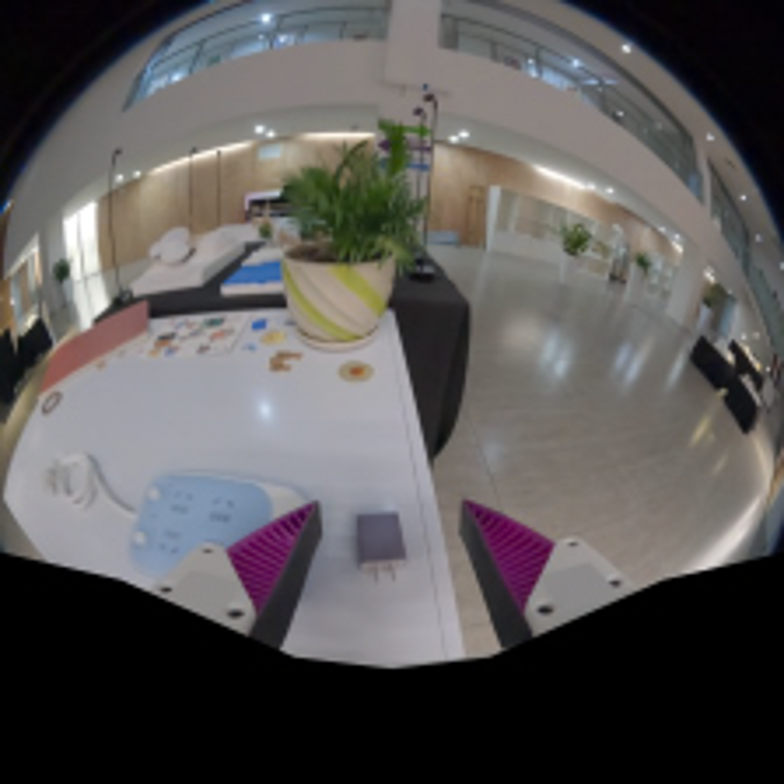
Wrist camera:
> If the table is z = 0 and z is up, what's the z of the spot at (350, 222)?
It's 21.4 centimetres up.
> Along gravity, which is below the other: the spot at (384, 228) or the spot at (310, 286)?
The spot at (310, 286) is lower.
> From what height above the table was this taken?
The camera is at 25.8 centimetres.
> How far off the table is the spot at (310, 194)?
Its height is 25.1 centimetres.
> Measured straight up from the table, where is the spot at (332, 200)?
It's 24.2 centimetres up.
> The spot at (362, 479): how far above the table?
It's 0.0 centimetres up.
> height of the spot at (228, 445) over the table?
It's 0.0 centimetres up.
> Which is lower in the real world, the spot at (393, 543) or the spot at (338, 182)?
The spot at (393, 543) is lower.
